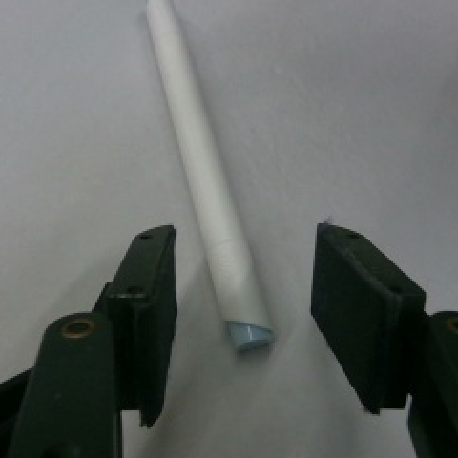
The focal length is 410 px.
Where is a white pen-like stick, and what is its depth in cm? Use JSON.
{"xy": [229, 260], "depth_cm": 11.8}
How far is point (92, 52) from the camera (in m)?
0.173
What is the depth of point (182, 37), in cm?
16.8
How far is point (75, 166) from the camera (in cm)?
14.5
